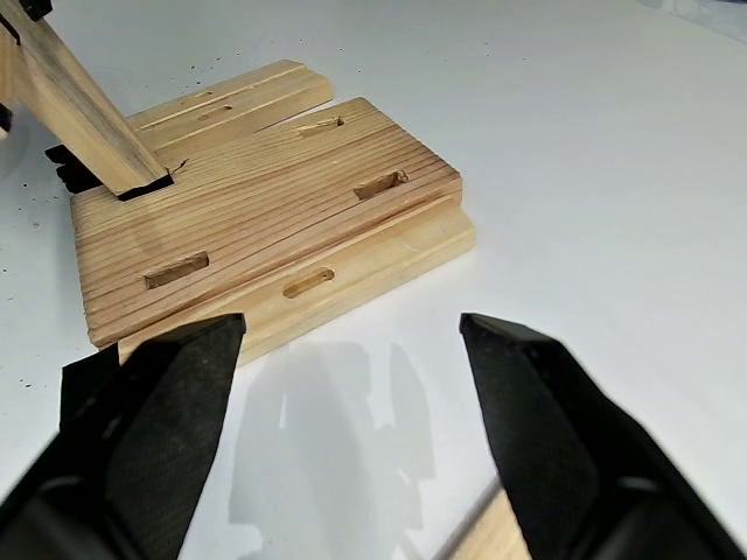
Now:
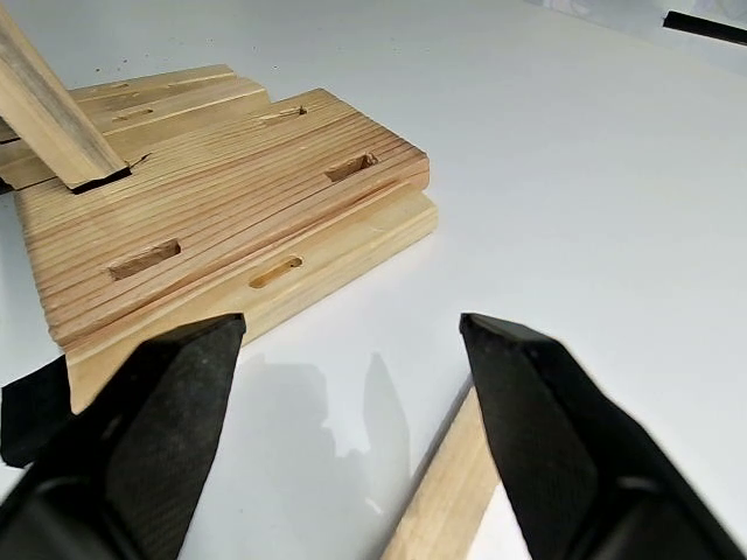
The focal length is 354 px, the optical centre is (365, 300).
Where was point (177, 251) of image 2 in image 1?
[207, 263]
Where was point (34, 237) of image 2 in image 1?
[84, 241]
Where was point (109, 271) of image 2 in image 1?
[144, 279]
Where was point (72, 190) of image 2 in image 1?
[118, 197]
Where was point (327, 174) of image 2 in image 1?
[355, 191]
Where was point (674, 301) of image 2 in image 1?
out of view
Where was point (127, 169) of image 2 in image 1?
[168, 178]
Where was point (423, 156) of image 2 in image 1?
[456, 176]
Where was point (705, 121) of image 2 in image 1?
out of view
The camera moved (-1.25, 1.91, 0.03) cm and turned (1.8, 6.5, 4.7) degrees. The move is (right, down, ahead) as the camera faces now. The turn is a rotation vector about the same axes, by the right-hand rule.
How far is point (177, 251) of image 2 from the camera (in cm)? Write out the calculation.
In image 1: (207, 263)
Lens distortion: small
With the camera's turn undone = (207, 263) rotated by (-1.8, -6.5, -4.7) degrees = (154, 288)
Disparity in y = 288 - 251 = 37 px
Pixels from centre = 288 - 300 = -12 px
Depth = (focal length * move down - pixels from centre * move ahead) / disparity = (354 * 1.91 - (-12) * 0.03) / 37 = (676.14 - (-0.36)) / 37 = 676.5 / 37 = 18.3 cm
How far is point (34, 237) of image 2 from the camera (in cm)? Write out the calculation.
In image 1: (84, 241)
Lens distortion: small
With the camera's turn undone = (84, 241) rotated by (-1.8, -6.5, -4.7) degrees = (9, 274)
Disparity in y = 274 - 237 = 37 px
Pixels from centre = 274 - 300 = -26 px
Depth = (focal length * move down - pixels from centre * move ahead) / disparity = (354 * 1.91 - (-26) * 0.03) / 37 = (676.14 - (-0.78)) / 37 = 676.92 / 37 = 18.3 cm
